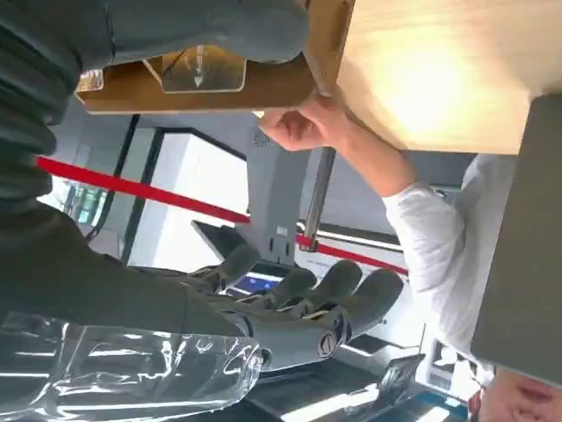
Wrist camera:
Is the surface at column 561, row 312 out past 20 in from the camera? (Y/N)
N.
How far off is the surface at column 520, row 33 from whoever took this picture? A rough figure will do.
Approximately 27 cm.
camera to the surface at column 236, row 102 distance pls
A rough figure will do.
Approximately 20 cm.
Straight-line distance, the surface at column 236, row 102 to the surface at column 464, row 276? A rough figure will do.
Approximately 60 cm.
